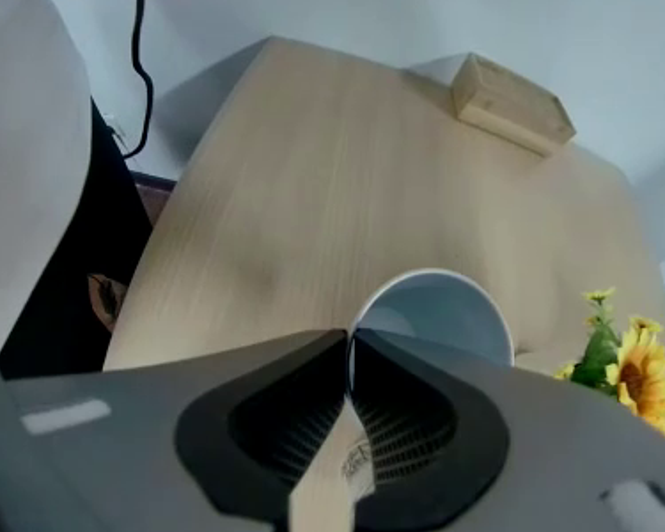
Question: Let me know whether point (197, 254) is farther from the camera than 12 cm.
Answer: Yes

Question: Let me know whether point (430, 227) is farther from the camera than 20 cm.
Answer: Yes

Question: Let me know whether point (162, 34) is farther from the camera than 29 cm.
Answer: Yes

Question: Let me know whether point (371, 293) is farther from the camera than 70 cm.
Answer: No

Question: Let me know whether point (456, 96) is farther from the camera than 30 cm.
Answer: Yes

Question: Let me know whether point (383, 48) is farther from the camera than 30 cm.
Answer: Yes

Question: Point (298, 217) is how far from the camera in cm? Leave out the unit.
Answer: 28.9

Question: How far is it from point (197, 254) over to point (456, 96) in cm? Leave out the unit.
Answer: 48.5

